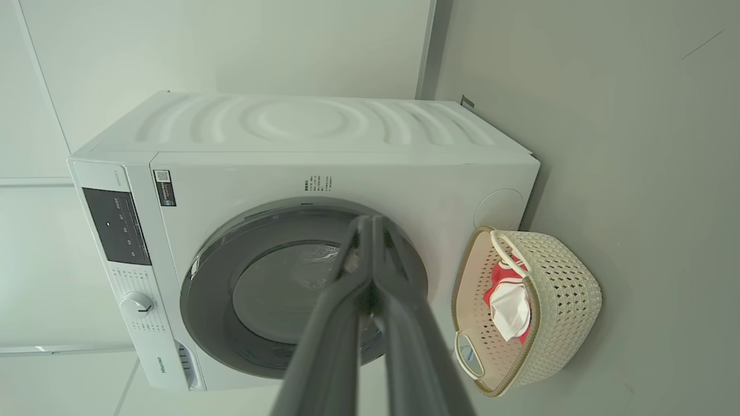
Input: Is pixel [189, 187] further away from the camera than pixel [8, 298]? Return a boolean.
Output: False
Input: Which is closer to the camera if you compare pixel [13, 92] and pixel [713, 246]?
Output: Pixel [713, 246]
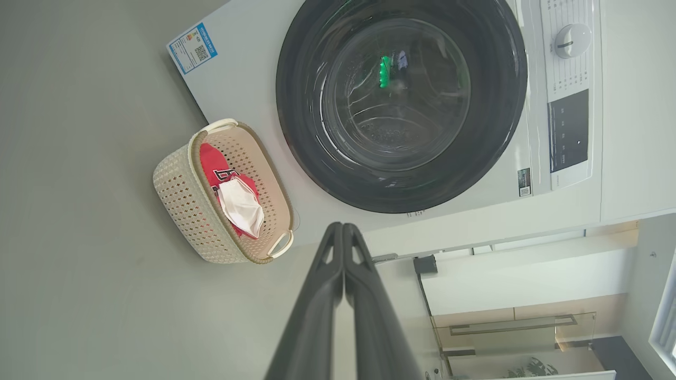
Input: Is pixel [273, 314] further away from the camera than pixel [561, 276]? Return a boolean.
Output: False
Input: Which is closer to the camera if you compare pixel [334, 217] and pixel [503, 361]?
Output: Pixel [334, 217]
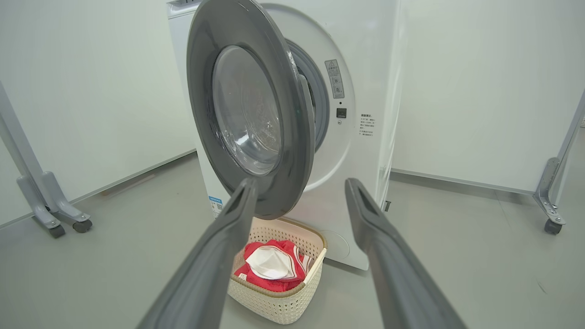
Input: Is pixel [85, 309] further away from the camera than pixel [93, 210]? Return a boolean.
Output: False
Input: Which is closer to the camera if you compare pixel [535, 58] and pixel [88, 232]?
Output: Pixel [535, 58]
